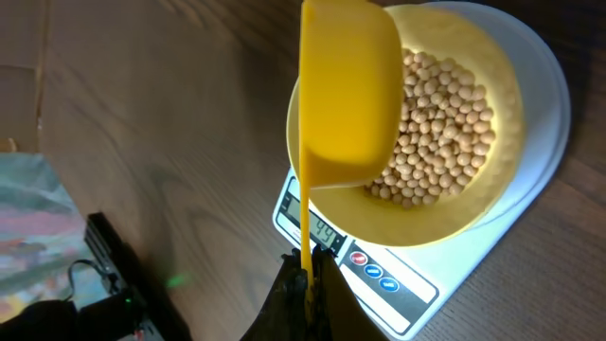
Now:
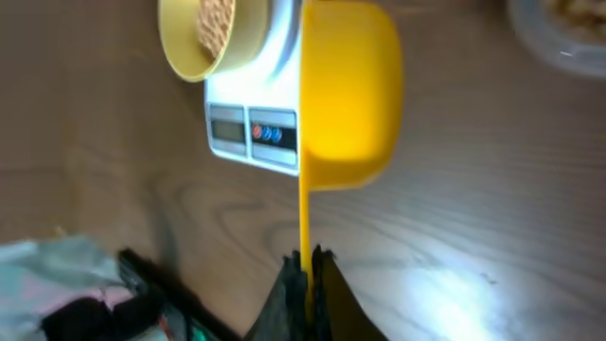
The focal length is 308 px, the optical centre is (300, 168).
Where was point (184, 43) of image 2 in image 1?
hidden
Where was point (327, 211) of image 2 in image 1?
out of view
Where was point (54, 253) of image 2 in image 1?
[0, 167]
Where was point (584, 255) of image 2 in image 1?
out of view
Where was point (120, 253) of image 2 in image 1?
[91, 216]
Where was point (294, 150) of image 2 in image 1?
[405, 317]
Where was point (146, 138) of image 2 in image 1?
[166, 123]
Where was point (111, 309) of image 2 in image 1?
[78, 310]
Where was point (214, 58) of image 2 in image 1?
hidden
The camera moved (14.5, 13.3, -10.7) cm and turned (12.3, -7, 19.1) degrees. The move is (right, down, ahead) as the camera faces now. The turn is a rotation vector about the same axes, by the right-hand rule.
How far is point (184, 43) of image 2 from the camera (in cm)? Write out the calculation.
In image 1: hidden, so can't triangulate
Depth ~ 30.2 cm
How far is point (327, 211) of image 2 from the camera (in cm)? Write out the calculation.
In image 1: out of view, so can't triangulate
Depth ~ 29.5 cm
